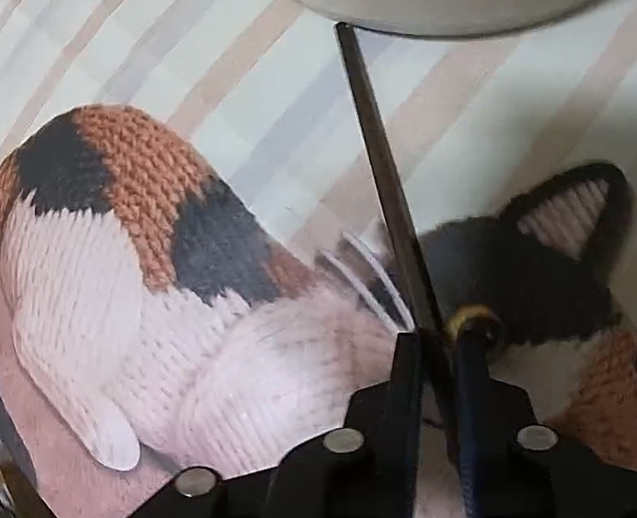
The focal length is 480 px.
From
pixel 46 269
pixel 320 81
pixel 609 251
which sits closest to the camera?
pixel 609 251

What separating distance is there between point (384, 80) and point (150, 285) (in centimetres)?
10.1

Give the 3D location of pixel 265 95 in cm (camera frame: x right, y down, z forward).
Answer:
(-1.9, -5.2, 15.2)

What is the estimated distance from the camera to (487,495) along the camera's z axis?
0.07 metres

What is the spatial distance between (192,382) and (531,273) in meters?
0.11

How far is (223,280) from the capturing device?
5.91 inches

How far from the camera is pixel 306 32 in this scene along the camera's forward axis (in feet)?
0.49

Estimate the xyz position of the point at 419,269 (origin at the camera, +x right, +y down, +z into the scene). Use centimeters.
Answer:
(2.8, 0.3, 13.5)

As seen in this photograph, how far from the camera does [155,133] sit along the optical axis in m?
0.16

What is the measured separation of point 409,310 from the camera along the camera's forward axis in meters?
0.13

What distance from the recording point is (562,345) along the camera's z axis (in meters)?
0.12

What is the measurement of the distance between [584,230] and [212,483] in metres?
0.12

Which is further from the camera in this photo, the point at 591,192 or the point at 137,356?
the point at 137,356

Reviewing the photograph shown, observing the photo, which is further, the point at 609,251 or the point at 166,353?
the point at 166,353

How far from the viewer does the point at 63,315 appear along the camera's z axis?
0.17 meters

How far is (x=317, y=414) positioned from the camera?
0.454ft

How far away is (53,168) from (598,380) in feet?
0.68

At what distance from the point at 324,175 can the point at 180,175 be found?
1.99 inches

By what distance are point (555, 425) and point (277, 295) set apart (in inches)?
3.52

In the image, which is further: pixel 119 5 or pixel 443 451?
pixel 119 5

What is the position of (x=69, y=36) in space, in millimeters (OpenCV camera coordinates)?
(-119, -93, 182)

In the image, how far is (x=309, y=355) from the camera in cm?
14.0

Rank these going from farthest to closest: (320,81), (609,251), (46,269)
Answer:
(46,269) → (320,81) → (609,251)
